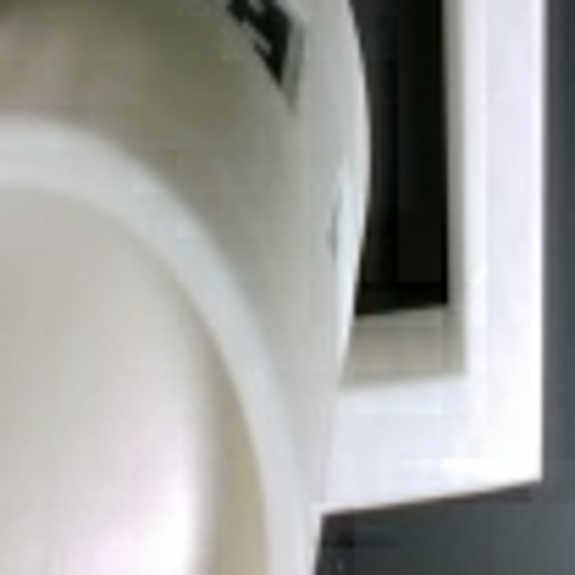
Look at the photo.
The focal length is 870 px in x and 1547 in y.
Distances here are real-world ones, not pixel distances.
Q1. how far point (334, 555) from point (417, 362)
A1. I get 6 cm.

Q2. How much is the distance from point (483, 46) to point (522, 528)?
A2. Looks like 10 cm.

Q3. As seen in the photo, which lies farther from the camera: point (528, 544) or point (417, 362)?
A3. I'd go with point (528, 544).

